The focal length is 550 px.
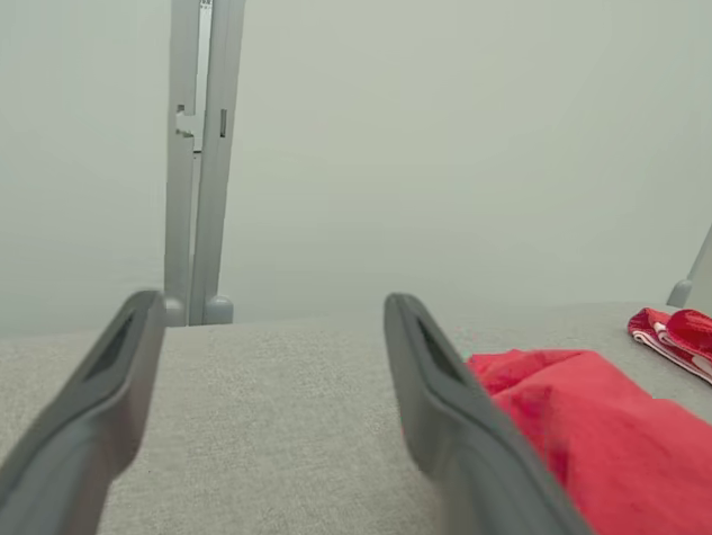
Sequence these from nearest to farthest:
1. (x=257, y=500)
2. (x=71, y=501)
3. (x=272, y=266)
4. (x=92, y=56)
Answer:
(x=71, y=501)
(x=257, y=500)
(x=92, y=56)
(x=272, y=266)

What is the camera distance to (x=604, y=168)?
3.236 feet

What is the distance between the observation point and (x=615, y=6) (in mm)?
858

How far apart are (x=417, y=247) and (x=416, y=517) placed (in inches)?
24.10

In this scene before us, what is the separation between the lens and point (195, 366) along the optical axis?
1.262ft

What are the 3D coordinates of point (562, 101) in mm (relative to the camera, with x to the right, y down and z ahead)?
(304, -247, 890)

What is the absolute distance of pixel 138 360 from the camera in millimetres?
83

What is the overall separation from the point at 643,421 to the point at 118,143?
0.591 meters

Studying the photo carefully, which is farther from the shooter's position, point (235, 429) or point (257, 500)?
point (235, 429)

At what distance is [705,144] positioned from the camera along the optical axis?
3.508 ft

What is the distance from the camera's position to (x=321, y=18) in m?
0.671

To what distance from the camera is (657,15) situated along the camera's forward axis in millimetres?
898

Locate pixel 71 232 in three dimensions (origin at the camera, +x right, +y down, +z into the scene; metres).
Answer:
(-0.351, -0.045, 0.635)

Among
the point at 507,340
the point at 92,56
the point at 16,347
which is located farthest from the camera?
the point at 92,56

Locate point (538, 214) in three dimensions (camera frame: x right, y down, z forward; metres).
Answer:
(0.292, -0.086, 0.965)

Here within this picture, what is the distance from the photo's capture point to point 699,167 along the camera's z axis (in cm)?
108.8

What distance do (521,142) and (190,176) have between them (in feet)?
1.650

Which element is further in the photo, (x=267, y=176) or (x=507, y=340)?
(x=267, y=176)

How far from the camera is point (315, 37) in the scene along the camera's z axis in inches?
26.71

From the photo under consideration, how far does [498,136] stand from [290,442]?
0.660 metres

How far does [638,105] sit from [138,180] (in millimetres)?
787

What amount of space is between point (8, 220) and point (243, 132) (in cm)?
30.7

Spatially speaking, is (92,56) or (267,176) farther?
(267,176)
